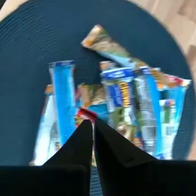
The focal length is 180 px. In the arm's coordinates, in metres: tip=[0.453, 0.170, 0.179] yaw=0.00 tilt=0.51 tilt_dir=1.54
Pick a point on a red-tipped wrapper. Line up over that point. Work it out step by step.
Red-tipped wrapper: at (85, 114)
Spot straight below the gripper: (78, 124)
Offset right in the picture ≈ 0.009 m
Offset up in the picture ≈ 0.015 m
Picture right, in the arm's axes = (cos(yaw), sin(yaw)) = (cos(0.00), sin(0.00)) = (1.000, 0.000)
Picture up, in the arm's axes = (-sin(yaw), cos(yaw)) = (0.000, 1.000)
Move = offset right × picture right + offset up × picture up = 0.009 × (1.000, 0.000) + 0.015 × (0.000, 1.000) = (0.009, 0.015) m
Goal = tip + move = (0.453, 0.170) + (0.009, 0.015) = (0.462, 0.185) m
Length of the move = √(0.009² + 0.015²) = 0.017 m
Lined up to begin with (within 0.02 m)? 0.017 < 0.02, so yes
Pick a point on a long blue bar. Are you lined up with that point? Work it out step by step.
Long blue bar: at (62, 100)
Spot straight below the gripper: (78, 124)
Offset right in the picture ≈ -0.025 m
Offset up in the picture ≈ 0.035 m
Picture right, in the arm's axes = (cos(yaw), sin(yaw)) = (cos(0.00), sin(0.00)) = (1.000, 0.000)
Picture up, in the arm's axes = (-sin(yaw), cos(yaw)) = (0.000, 1.000)
Move = offset right × picture right + offset up × picture up = -0.025 × (1.000, 0.000) + 0.035 × (0.000, 1.000) = (-0.025, 0.035) m
Goal = tip + move = (0.453, 0.170) + (-0.025, 0.035) = (0.428, 0.205) m
Length of the move = √((-0.025)² + 0.035²) = 0.043 m
Lined up (within 0.02 m)? 0.043 ≥ 0.02, so no
